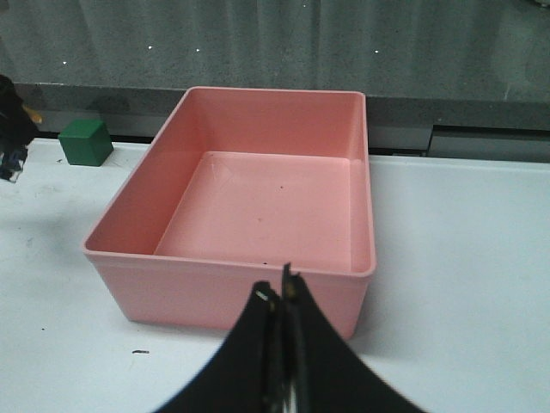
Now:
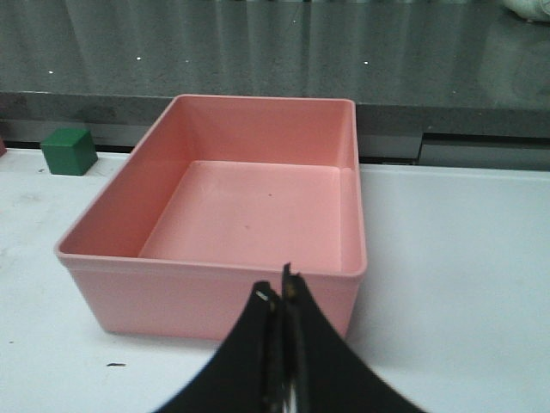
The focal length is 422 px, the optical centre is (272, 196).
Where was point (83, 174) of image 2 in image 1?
[100, 164]
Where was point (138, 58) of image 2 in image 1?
[150, 48]
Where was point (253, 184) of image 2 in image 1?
[264, 175]
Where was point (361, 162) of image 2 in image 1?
[371, 153]
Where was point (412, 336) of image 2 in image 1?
[419, 328]
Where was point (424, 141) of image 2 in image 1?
[434, 133]
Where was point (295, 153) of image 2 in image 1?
[305, 144]
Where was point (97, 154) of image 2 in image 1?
[112, 144]
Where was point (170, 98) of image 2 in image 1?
[183, 90]
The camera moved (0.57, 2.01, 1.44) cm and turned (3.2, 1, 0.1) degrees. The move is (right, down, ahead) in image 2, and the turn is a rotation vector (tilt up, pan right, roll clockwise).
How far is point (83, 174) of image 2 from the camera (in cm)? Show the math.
In image 1: (100, 164)
Lens distortion: small
Without the rotation = (100, 164) rotated by (-3.2, -1, -0.1) degrees = (92, 188)
Shift in y = 188 - 174 = 14 px
Pixels from centre = 188 - 196 = -8 px
Depth = (focal length · move down - pixels from centre · move ahead) / shift = (422 · 2.01 - (-8) · 1.44) / 14 = (848.22 - (-11.52)) / 14 = 859.74 / 14 = 61.4 cm
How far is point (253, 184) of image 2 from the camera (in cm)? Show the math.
In image 1: (264, 175)
Lens distortion: small
Without the rotation = (264, 175) rotated by (-3.2, -1, -0.1) degrees = (257, 199)
Shift in y = 199 - 184 = 15 px
Pixels from centre = 199 - 196 = 3 px
Depth = (focal length · move down - pixels from centre · move ahead) / shift = (422 · 2.01 - 3 · 1.44) / 15 = (848.22 - 4.32) / 15 = 843.9 / 15 = 56.3 cm
